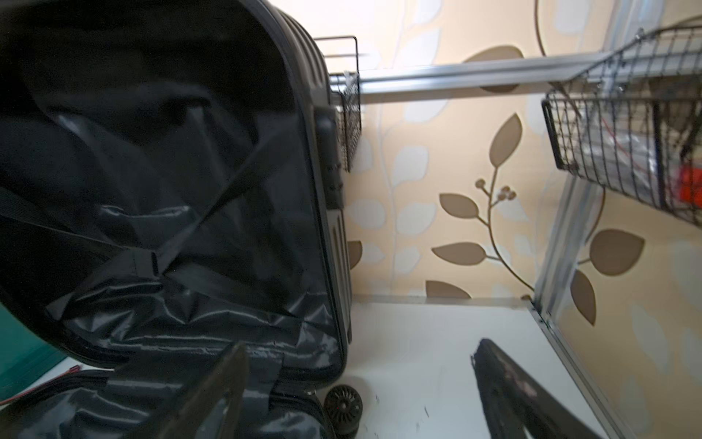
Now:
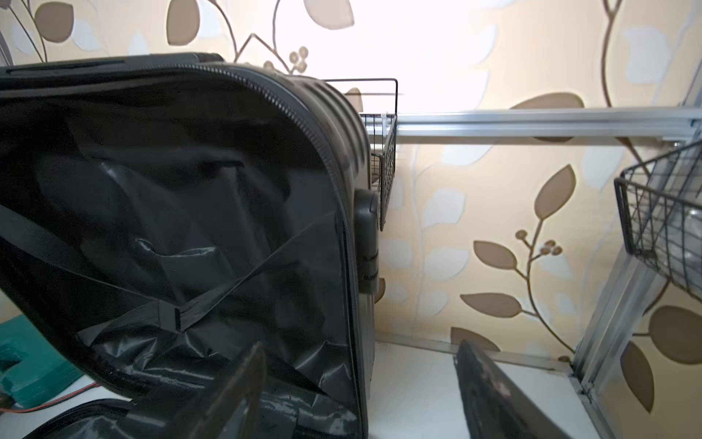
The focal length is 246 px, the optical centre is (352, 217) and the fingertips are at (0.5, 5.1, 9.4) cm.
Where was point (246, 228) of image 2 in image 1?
[217, 174]
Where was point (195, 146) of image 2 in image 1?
[159, 81]
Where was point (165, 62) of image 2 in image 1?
out of view
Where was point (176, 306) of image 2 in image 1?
[152, 250]
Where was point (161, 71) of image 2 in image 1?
out of view
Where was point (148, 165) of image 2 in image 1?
[111, 113]
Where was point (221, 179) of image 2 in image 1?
[188, 122]
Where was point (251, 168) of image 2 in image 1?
[218, 107]
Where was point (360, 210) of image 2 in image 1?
[321, 123]
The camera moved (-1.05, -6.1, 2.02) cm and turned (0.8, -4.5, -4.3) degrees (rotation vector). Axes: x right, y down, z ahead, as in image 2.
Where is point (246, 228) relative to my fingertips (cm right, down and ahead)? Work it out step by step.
Match in image 1: (217, 174)
Lens distortion: small
With the camera's turn undone = (217, 174) rotated by (-0.8, 4.5, 4.3) degrees = (245, 170)
Shift in y = 170 - 228 = -58 px
Pixels from centre = 170 - 217 = -47 px
Depth = (focal length × move down - pixels from centre × move ahead) / shift = (246 × (-6.1) - (-47) × 2.02) / (-58) = (-1500.6 - (-94.94)) / (-58) = -1405.66 / (-58) = 24.2 cm
Right of the camera = (x - centre x) × depth / focal length = (246 - 352) × 24.2 / 246 = -10.4 cm
Down from the camera = (y - centre y) × depth / focal length = (228 - 217) × 24.2 / 246 = 1.1 cm
Offset = (right, down, depth) - fingertips = (-10.4, 1.1, 24.2) - (0.5, 5.1, 9.4) = (-10.9, -4.0, 14.8) cm
Would closing now pinch that exact spot? no
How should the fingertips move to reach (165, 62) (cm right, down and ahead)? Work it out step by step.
Match in image 1: out of view, so can't triangulate
Depth ≈ 11.8 cm
Right of the camera ≈ -9.0 cm
Down from the camera ≈ -6.9 cm
Offset = (right, down, depth) - fingertips = (-9.0, -6.9, 11.8) - (0.5, 5.1, 9.4) = (-9.5, -12.0, 2.4) cm
Would closing now pinch that exact spot? no
